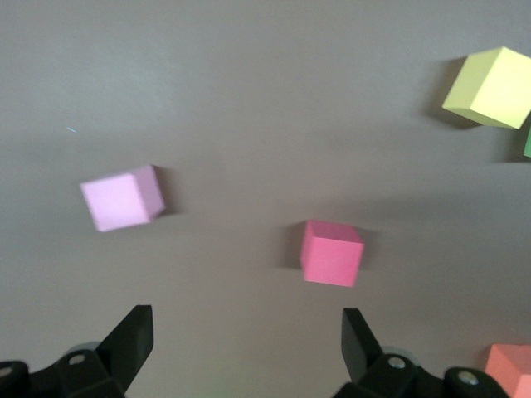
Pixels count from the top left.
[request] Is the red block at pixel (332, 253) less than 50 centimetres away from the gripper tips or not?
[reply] yes
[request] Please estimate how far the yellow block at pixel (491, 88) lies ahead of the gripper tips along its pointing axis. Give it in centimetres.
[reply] 17.6 centimetres
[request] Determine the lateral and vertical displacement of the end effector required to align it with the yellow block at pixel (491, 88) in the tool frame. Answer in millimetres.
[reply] right 238 millimetres / up 164 millimetres
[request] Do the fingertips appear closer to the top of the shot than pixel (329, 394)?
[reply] yes
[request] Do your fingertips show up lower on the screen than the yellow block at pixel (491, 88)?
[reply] yes
